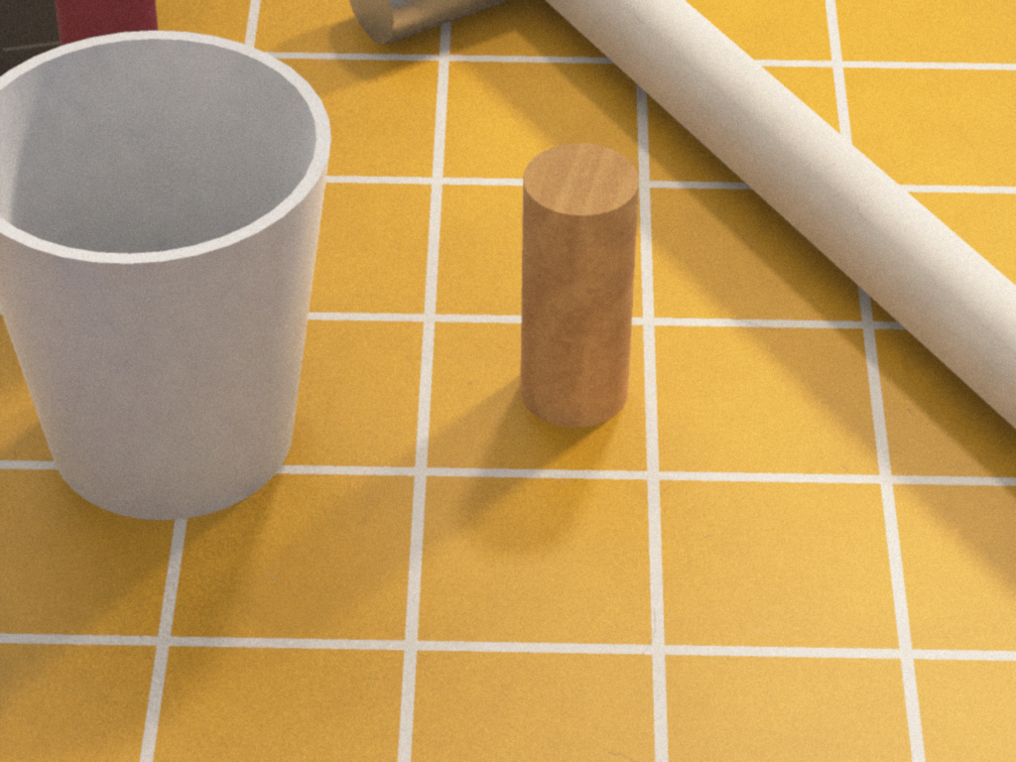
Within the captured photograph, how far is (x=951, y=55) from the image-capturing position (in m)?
0.755

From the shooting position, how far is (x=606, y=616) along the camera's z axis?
1.980ft

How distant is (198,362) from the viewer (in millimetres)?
585

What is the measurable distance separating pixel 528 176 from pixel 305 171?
49mm

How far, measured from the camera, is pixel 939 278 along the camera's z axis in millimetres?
650

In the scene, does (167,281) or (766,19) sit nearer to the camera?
(167,281)

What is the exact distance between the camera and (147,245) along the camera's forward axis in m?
0.643

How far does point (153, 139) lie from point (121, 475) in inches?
3.01

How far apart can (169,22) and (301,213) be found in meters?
0.204

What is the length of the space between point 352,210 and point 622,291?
105 millimetres

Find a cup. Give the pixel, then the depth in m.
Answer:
(175,330), 0.575 m

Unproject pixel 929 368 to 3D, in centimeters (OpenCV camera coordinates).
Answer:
(10.0, -0.3, 66.3)

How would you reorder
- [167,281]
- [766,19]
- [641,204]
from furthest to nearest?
[766,19], [641,204], [167,281]

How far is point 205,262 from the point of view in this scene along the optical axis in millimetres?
562

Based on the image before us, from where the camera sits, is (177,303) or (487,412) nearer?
(177,303)

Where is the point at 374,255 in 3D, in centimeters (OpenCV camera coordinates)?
(-3.3, -3.1, 69.2)

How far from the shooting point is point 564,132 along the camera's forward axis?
0.729 meters

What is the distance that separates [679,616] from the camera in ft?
1.981
